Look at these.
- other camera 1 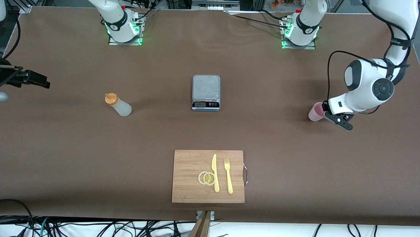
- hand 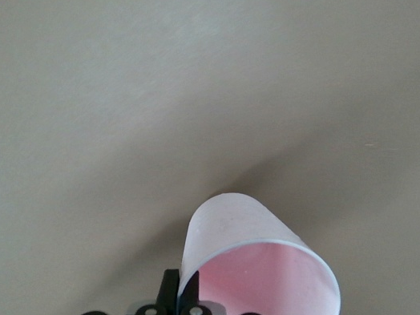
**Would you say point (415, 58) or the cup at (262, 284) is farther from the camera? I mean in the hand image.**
point (415, 58)

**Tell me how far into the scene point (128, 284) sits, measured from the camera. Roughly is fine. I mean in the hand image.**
23 cm

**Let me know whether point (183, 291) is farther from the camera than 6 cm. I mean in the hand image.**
yes

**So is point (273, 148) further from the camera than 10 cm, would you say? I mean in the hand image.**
yes

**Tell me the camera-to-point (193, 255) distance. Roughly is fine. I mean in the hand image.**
14 cm

